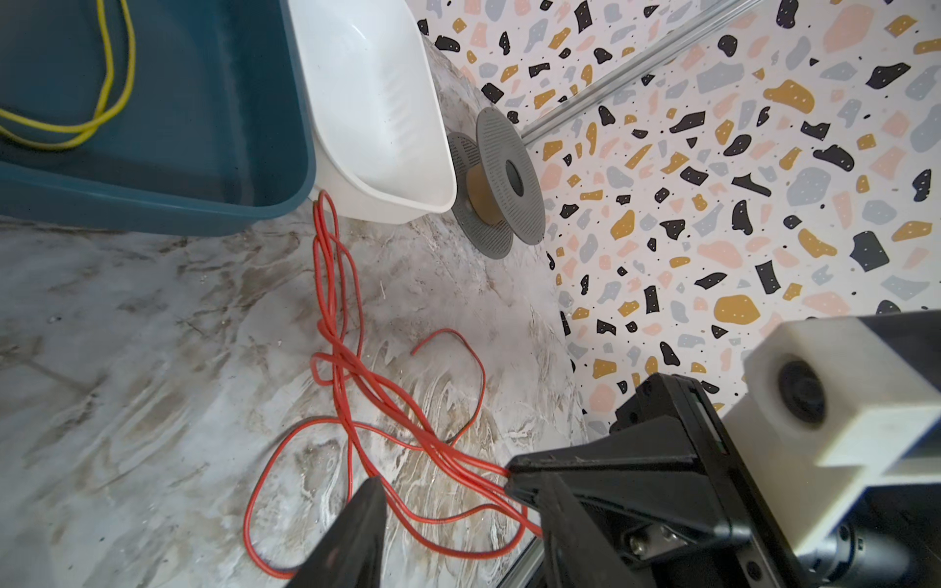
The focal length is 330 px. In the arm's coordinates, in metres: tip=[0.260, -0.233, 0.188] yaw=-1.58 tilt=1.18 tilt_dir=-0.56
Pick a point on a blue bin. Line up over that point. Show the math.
Blue bin: at (201, 162)
Going straight down, the gripper lands at: (219, 493)
Error right in the picture ≈ -0.064 m
Error up in the picture ≈ 0.184 m
Picture right, in the arm's axes = (cos(yaw), sin(yaw)) = (cos(-1.58), sin(-1.58)) = (-0.009, -1.000)
Picture up, in the arm's axes = (-sin(yaw), cos(yaw)) = (1.000, -0.009)
Move = error right * picture right + error up * picture up = -0.064 * (-0.009, -1.000) + 0.184 * (1.000, -0.009) = (0.185, 0.062) m
New position = tip + move = (0.260, -0.233) + (0.185, 0.062) = (0.445, -0.171) m
Length of the move = sqrt(0.185^2 + 0.062^2) = 0.195 m
Lined up to begin with (within 0.02 m)? 0.195 >= 0.02, so no
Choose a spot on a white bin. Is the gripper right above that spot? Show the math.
White bin: at (380, 139)
Going straight down, the gripper lands at: (219, 493)
Error right in the picture ≈ 0.065 m
Error up in the picture ≈ 0.329 m
Picture right, in the arm's axes = (cos(yaw), sin(yaw)) = (cos(-1.58), sin(-1.58)) = (-0.009, -1.000)
Picture up, in the arm's axes = (-sin(yaw), cos(yaw)) = (1.000, -0.009)
Move = error right * picture right + error up * picture up = 0.065 * (-0.009, -1.000) + 0.329 * (1.000, -0.009) = (0.328, -0.068) m
New position = tip + move = (0.260, -0.233) + (0.328, -0.068) = (0.588, -0.301) m
Length of the move = sqrt(0.328^2 + (-0.068)^2) = 0.335 m
Lined up (within 0.02 m)? 0.335 >= 0.02, so no
